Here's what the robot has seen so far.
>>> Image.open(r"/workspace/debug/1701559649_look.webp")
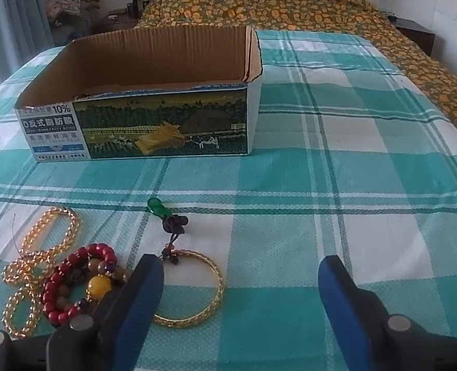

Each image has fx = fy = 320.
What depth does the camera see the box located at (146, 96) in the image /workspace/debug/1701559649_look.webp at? 295 mm
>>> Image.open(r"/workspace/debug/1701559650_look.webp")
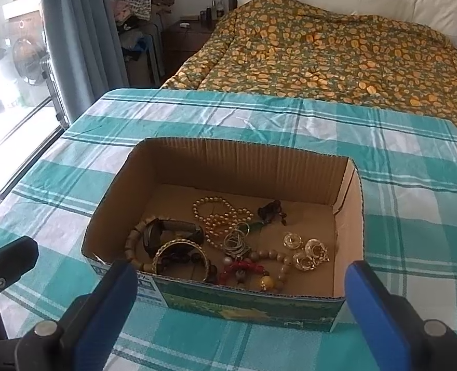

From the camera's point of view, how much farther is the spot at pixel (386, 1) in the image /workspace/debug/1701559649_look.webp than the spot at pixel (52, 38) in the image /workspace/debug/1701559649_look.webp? 344 mm
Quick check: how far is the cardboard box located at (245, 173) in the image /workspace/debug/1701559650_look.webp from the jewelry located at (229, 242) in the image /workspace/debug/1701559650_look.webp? 99 mm
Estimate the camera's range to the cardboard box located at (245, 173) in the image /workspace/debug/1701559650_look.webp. 439 mm
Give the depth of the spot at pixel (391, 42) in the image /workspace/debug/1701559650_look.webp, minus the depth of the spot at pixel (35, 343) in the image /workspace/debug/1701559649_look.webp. 1594 mm
